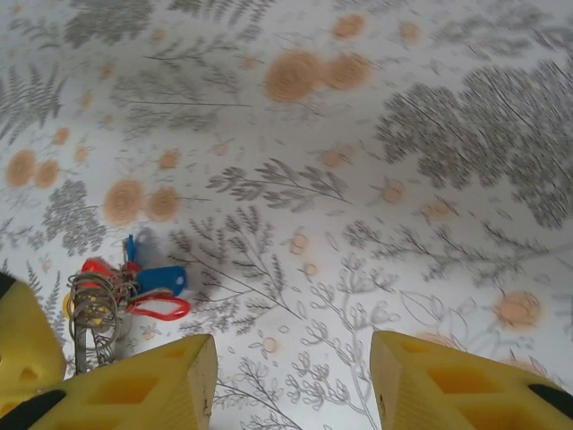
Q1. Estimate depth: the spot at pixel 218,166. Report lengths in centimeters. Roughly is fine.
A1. The spot at pixel 218,166 appears at a camera distance of 27 cm.

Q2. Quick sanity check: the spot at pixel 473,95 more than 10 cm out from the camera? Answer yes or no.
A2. yes

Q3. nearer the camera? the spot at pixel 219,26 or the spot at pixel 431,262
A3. The spot at pixel 219,26 and the spot at pixel 431,262 differ in depth, and the closer of them is the spot at pixel 431,262.

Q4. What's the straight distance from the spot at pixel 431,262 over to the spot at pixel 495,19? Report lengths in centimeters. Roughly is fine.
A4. Between the spot at pixel 431,262 and the spot at pixel 495,19, the distance is 17 cm.

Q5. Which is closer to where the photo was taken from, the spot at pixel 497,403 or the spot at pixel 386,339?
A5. Between the spot at pixel 497,403 and the spot at pixel 386,339, the one closer to the camera is the spot at pixel 497,403.

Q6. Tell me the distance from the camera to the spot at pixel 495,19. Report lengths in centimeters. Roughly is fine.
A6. Relative to the camera, the spot at pixel 495,19 sits at a depth of 23 cm.

